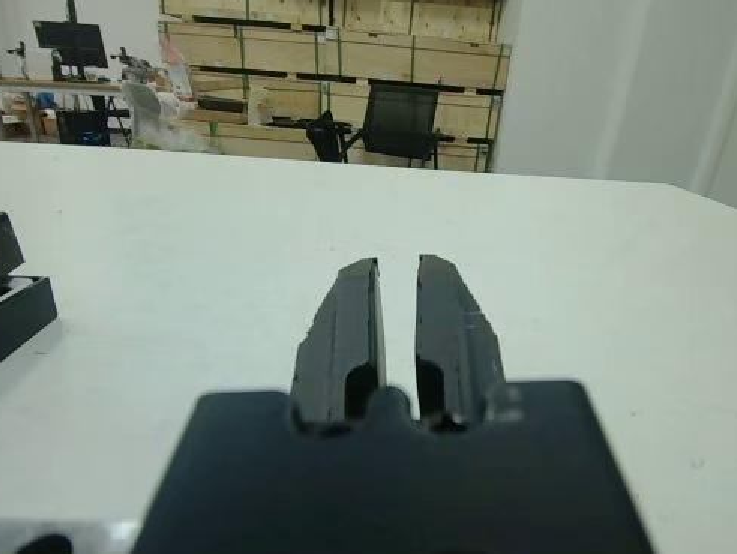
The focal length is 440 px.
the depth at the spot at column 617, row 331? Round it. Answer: 0.24 meters
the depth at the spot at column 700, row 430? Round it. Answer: 0.16 meters
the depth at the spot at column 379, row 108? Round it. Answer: 2.64 meters
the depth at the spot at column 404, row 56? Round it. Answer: 2.79 meters
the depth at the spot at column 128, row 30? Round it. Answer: 3.43 meters
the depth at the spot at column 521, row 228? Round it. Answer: 0.43 meters
